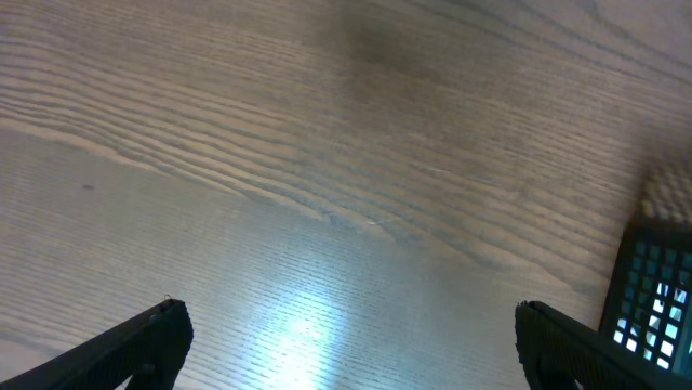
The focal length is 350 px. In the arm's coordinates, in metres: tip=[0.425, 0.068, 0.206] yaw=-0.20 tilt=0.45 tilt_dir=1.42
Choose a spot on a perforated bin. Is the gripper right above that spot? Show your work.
Perforated bin: pixel (644, 319)
Going straight down, the gripper lands at: (352, 231)
Gap right in the picture ≈ 0.233 m
Gap up in the picture ≈ -0.064 m
Picture right, in the arm's axes = (cos(yaw), sin(yaw)) = (cos(-0.20), sin(-0.20)) = (0.980, -0.199)
Picture up, in the arm's axes = (-sin(yaw), cos(yaw)) = (0.199, 0.980)
Move = gap right · picture right + gap up · picture up = 0.233 · (0.980, -0.199) + (-0.064) · (0.199, 0.980) = (0.216, -0.109) m
Target = tip + move = (0.425, 0.068) + (0.216, -0.109) = (0.641, -0.041) m
Distance to move = √(0.216² + (-0.109)²) = 0.242 m
Lined up (within 0.02 m)? 0.242 ≥ 0.02, so no
